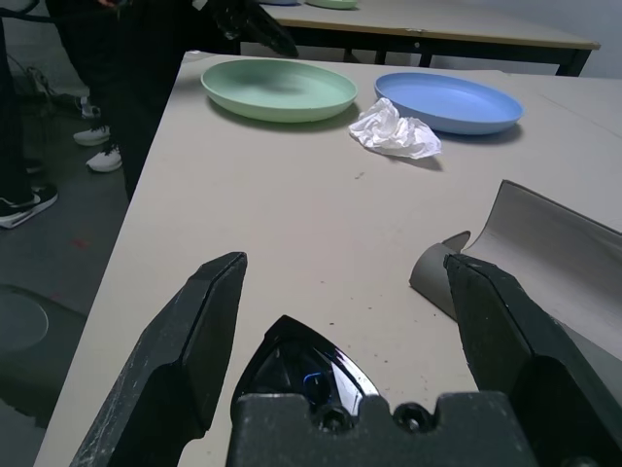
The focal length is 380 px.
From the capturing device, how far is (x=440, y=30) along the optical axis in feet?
3.593

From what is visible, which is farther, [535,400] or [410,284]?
[410,284]

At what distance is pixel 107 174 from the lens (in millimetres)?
1594

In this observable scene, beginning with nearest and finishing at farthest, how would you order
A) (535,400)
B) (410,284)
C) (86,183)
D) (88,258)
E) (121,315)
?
(535,400) → (121,315) → (410,284) → (88,258) → (86,183)

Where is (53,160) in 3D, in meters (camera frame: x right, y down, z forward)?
(-1.089, -0.306, 1.639)

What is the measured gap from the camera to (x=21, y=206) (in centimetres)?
133.0

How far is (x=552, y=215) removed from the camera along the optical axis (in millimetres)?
236

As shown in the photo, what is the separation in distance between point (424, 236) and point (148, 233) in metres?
0.188

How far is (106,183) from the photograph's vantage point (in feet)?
5.051

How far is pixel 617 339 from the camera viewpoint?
0.216 m

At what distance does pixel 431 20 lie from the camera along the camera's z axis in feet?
4.037

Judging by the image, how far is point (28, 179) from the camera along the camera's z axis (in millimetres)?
1354

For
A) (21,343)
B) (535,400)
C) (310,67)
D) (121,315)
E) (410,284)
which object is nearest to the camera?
(535,400)

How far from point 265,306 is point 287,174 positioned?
0.484 ft

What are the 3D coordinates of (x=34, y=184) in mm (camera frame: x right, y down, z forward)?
(-1062, -182, 1483)

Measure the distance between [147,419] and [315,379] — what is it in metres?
0.102

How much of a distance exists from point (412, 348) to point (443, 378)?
0.80 inches

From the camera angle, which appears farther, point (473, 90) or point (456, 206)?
point (473, 90)

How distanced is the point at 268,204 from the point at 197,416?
8.23 inches

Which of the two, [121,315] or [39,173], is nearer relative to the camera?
[121,315]

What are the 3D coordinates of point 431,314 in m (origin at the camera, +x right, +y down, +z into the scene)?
(0.072, 0.048, 0.217)

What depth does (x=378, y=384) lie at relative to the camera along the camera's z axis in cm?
17.8
